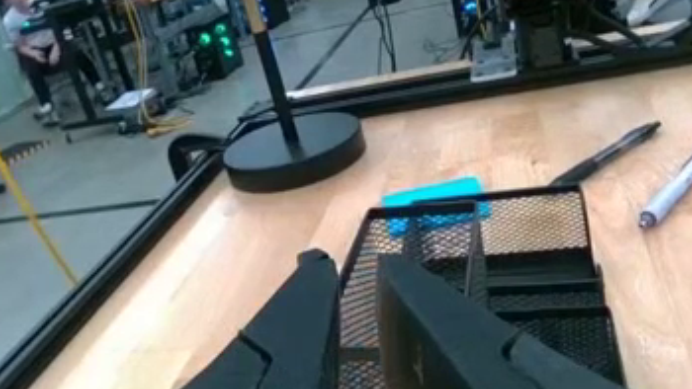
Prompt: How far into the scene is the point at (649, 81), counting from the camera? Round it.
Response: Approximately 67 cm.

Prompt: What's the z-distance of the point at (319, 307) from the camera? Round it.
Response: Roughly 8 cm from the viewpoint.

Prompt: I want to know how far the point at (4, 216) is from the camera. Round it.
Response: I'd say 348 cm.

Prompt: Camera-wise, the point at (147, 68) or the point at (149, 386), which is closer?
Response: The point at (149, 386), by the look of it.

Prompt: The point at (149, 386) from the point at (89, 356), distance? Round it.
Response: My estimate is 7 cm.

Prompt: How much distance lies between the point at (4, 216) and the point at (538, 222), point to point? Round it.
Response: Somewhere around 369 cm.

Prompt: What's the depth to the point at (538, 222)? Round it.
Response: Roughly 41 cm from the viewpoint.

